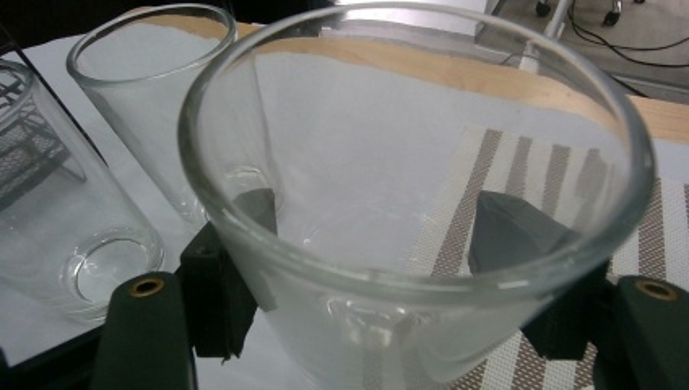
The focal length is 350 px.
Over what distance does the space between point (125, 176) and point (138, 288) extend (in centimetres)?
20.9

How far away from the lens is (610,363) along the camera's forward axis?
0.065m

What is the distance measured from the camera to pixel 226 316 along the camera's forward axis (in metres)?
0.071

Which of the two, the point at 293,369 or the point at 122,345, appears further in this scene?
the point at 293,369

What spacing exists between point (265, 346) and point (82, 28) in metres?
1.260

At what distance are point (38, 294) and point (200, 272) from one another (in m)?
0.133

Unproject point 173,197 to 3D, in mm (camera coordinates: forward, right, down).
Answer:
(165, -80, 2)

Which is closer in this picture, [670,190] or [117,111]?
[117,111]

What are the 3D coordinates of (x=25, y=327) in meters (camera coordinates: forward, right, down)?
(0.177, -0.161, 0.068)

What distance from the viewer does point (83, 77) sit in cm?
12.0

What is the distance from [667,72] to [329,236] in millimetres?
1765

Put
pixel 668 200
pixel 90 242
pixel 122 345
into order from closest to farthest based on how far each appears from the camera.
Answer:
pixel 122 345
pixel 90 242
pixel 668 200

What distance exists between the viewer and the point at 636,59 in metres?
1.392

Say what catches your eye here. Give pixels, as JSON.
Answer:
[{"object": "glass", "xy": [390, 317]}]

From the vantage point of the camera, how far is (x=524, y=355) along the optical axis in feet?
0.506

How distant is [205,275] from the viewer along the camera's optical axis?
6.8 centimetres

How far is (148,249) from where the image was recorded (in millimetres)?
177

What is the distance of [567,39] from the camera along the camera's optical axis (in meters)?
1.512
